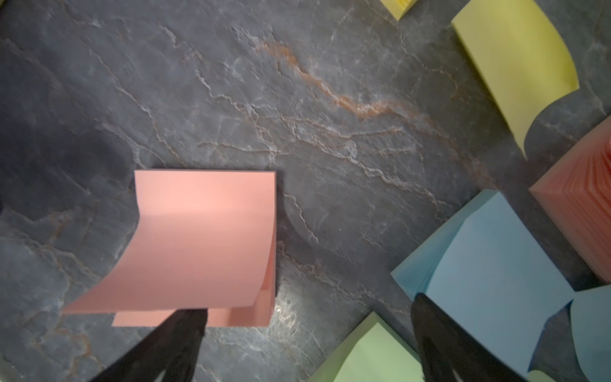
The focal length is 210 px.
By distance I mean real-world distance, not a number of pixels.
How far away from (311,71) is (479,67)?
100 millimetres

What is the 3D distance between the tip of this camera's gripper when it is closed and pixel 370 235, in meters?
0.059

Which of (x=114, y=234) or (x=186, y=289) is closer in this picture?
(x=186, y=289)

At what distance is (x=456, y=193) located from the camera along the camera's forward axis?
0.133 meters

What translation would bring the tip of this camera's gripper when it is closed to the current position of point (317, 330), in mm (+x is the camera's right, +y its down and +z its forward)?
(6, 35, 41)

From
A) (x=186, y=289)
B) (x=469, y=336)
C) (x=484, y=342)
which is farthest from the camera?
(x=484, y=342)

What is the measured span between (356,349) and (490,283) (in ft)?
0.281

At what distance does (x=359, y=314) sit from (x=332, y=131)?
0.355ft

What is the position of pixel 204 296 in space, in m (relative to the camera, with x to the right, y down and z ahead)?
(-0.045, 0.045, 0.094)

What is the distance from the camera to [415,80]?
0.129m

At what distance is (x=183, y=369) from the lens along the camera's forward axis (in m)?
0.081

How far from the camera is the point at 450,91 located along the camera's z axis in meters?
0.130

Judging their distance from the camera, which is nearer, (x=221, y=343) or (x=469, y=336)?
(x=469, y=336)

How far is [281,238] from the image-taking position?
0.132 m

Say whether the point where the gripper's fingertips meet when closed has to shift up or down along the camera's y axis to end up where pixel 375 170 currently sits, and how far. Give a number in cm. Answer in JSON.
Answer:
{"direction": "up", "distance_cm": 5.9}

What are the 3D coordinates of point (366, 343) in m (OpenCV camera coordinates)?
(0.035, 0.086, 0.125)

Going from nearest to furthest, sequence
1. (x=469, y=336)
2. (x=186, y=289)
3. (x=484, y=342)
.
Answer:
(x=469, y=336) → (x=186, y=289) → (x=484, y=342)

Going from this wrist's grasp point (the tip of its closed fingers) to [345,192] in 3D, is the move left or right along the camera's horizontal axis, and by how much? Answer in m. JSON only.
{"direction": "right", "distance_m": 0.023}

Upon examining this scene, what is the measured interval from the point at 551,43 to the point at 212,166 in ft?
0.691

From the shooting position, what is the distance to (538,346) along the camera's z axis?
140 millimetres

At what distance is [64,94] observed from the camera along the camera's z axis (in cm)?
12.6

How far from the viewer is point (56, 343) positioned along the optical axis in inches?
5.23

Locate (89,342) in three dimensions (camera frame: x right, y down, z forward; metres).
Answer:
(-0.135, 0.091, 0.133)

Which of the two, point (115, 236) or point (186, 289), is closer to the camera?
point (186, 289)

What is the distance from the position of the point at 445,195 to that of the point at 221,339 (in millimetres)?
163

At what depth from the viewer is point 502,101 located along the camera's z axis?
0.128m

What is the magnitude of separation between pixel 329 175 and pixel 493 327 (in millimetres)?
122
